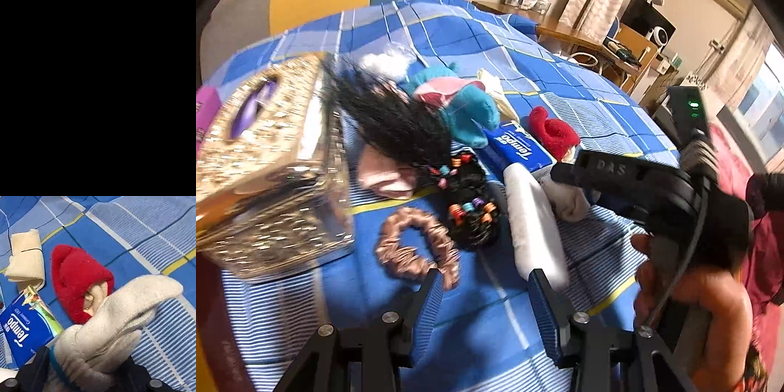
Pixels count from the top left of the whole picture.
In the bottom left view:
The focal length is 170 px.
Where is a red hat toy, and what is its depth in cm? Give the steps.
Pixel: (78, 281)
Edges: (58, 299), (93, 258)
Size in pixels = sqrt((93 - 58)^2 + (299 - 258)^2) = 54 px
True size: about 4.8 cm
Depth = focal length * true size / size in pixels = 170 * 4.8 / 54 = 15.1 cm
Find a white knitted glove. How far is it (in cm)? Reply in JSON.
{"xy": [111, 325], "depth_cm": 9.0}
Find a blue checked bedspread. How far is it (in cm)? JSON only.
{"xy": [180, 223], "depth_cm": 15.8}
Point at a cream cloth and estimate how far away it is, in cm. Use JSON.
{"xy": [26, 259], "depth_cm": 20.1}
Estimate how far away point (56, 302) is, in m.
0.18
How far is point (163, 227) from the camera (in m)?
0.17
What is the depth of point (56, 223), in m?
0.25
